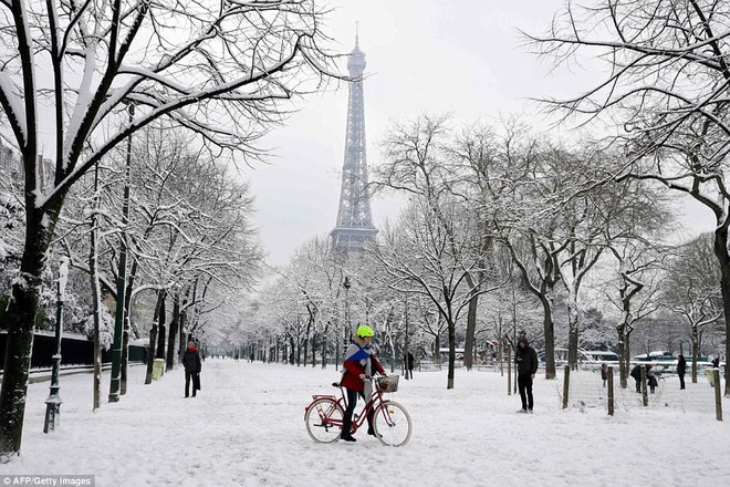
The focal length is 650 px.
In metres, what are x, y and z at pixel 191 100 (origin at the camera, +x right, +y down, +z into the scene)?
(-2.03, -1.68, 7.63)

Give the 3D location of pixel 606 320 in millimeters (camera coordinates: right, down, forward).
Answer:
(27939, 8887, 75312)

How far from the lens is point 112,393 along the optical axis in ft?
52.9

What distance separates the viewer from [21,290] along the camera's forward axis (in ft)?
23.7

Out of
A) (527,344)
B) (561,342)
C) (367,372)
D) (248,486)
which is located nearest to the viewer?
(248,486)

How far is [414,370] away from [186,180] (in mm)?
24887

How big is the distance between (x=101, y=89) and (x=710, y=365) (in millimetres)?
41396

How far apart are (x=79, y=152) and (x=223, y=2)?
244 cm

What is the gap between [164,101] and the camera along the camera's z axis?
344 inches

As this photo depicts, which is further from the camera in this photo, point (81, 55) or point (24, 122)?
point (81, 55)

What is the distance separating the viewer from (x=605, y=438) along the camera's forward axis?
10609 mm

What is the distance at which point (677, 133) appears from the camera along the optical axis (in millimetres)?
9859

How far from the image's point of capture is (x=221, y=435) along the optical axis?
10555 mm

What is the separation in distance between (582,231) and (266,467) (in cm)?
2417

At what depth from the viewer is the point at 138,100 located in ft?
28.4

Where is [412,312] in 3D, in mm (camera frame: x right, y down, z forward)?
(3585, 5272, 49688)

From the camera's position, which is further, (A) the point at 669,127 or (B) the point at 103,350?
(B) the point at 103,350

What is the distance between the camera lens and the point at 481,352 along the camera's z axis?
7750 centimetres

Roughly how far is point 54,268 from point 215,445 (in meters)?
19.6

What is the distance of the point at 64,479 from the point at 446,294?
18.5 metres

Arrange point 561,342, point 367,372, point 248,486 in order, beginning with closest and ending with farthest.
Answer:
point 248,486, point 367,372, point 561,342

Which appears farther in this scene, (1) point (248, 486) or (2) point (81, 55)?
(2) point (81, 55)

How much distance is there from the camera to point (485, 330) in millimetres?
61500
